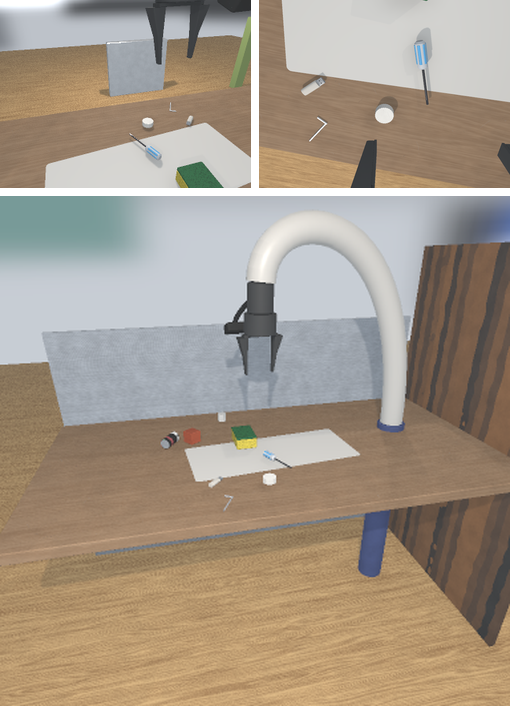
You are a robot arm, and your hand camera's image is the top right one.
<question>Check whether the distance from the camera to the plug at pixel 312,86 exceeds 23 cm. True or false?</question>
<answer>True</answer>
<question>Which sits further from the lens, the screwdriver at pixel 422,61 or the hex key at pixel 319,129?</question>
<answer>hex key</answer>
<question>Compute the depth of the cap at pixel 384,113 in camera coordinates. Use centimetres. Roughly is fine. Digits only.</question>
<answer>39</answer>
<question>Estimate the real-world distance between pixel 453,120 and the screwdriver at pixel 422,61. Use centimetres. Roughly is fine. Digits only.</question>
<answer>15</answer>
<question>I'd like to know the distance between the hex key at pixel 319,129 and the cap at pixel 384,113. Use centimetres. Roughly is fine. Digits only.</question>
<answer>14</answer>
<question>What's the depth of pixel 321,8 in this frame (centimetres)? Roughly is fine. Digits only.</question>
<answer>32</answer>
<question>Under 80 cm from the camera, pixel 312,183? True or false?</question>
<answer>False</answer>
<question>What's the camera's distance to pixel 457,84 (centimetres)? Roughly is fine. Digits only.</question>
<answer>38</answer>
